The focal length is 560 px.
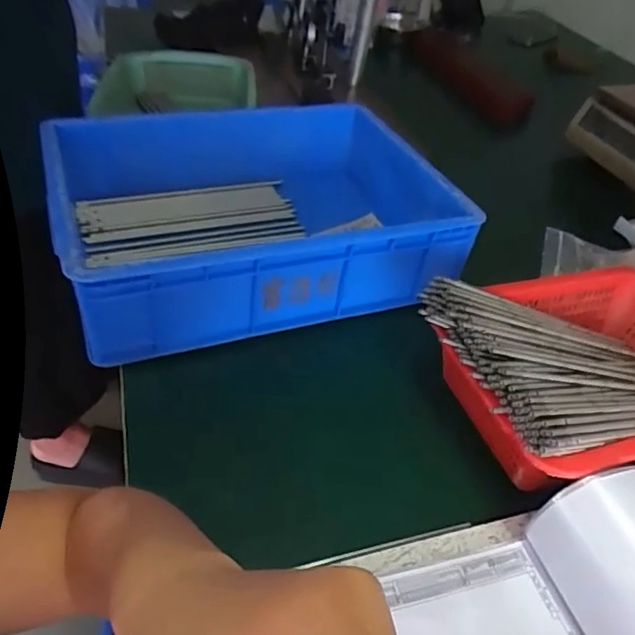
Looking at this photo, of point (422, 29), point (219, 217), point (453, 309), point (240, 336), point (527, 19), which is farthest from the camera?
point (527, 19)

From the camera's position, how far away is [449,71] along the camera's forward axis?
3.455 feet

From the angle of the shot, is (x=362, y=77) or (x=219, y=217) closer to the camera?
(x=219, y=217)

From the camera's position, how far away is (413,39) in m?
1.139

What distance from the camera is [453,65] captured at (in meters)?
1.067

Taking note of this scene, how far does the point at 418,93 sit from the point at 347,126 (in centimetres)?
36.7

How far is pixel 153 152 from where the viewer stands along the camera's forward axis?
25.09 inches

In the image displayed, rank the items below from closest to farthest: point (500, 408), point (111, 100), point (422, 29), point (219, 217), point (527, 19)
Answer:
point (500, 408)
point (219, 217)
point (111, 100)
point (422, 29)
point (527, 19)

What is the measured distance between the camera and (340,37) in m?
0.903

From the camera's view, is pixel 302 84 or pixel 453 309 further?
pixel 302 84

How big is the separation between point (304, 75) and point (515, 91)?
38.2cm

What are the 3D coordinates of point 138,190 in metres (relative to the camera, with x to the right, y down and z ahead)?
(-0.209, -0.148, 0.652)

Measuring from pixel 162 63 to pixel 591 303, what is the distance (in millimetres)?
669

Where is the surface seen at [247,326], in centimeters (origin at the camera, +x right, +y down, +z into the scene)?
(-6.7, 0.9, 53.9)

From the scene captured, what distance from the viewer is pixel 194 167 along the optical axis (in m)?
0.667

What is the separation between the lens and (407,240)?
0.541 meters

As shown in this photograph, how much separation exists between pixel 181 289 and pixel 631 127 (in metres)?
0.742

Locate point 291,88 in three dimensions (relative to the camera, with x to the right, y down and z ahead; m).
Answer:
(-0.042, -0.377, 0.921)

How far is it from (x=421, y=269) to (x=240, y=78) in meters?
0.439

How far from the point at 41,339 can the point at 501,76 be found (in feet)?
3.022

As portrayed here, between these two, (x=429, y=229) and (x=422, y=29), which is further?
(x=422, y=29)

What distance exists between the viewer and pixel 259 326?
54.6cm

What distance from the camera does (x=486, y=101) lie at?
1.003 m
